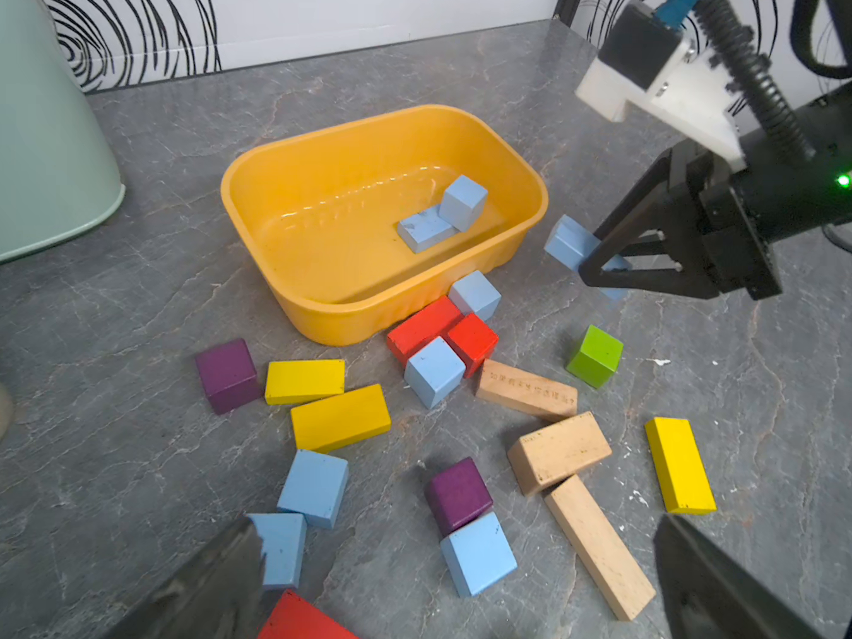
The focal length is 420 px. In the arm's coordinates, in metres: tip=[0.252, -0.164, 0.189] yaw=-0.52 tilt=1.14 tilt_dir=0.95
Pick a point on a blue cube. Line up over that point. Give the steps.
Blue cube: pixel (478, 551)
Going straight down, the gripper lands at: (382, 591)
Gap right in the picture ≈ 0.047 m
Gap up in the picture ≈ 0.016 m
Picture right, in the arm's axes = (cos(yaw), sin(yaw)) = (cos(-0.52), sin(-0.52)) = (0.868, -0.497)
Picture up, in the arm's axes = (-sin(yaw), cos(yaw)) = (0.497, 0.868)
Move = gap right * picture right + gap up * picture up = 0.047 * (0.868, -0.497) + 0.016 * (0.497, 0.868) = (0.049, -0.009) m
Goal = tip + move = (0.252, -0.164) + (0.049, -0.009) = (0.301, -0.173) m
Distance to move = sqrt(0.049^2 + (-0.009)^2) = 0.050 m
Already lined up (within 0.02 m)? 0.050 >= 0.02, so no
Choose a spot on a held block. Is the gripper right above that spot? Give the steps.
Held block: pixel (569, 240)
Going straight down, the gripper lands at: (382, 591)
Gap right in the picture ≈ 0.097 m
Gap up in the picture ≈ 0.178 m
Picture right, in the arm's axes = (cos(yaw), sin(yaw)) = (cos(-0.52), sin(-0.52)) = (0.868, -0.497)
Picture up, in the arm's axes = (-sin(yaw), cos(yaw)) = (0.497, 0.868)
Move = gap right * picture right + gap up * picture up = 0.097 * (0.868, -0.497) + 0.178 * (0.497, 0.868) = (0.173, 0.106) m
Goal = tip + move = (0.252, -0.164) + (0.173, 0.106) = (0.425, -0.058) m
Distance to move = sqrt(0.173^2 + 0.106^2) = 0.203 m
Lined up (within 0.02 m)? 0.203 >= 0.02, so no
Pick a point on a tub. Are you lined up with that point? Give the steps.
Tub: pixel (260, 165)
Going straight down, the gripper lands at: (382, 591)
Gap right in the picture ≈ -0.127 m
Gap up in the picture ≈ 0.254 m
Picture right, in the arm's axes = (cos(yaw), sin(yaw)) = (cos(-0.52), sin(-0.52)) = (0.868, -0.497)
Picture up, in the arm's axes = (-sin(yaw), cos(yaw)) = (0.497, 0.868)
Move = gap right * picture right + gap up * picture up = -0.127 * (0.868, -0.497) + 0.254 * (0.497, 0.868) = (0.016, 0.284) m
Goal = tip + move = (0.252, -0.164) + (0.016, 0.284) = (0.268, 0.120) m
Distance to move = sqrt(0.016^2 + 0.284^2) = 0.284 m
Lined up (within 0.02 m)? 0.284 >= 0.02, so no
